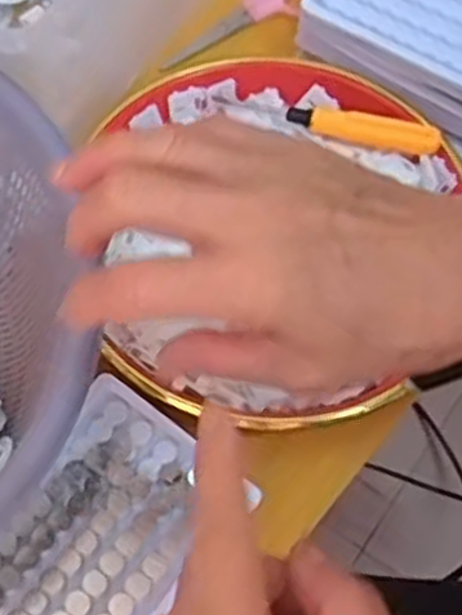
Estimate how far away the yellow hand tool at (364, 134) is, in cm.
50.2
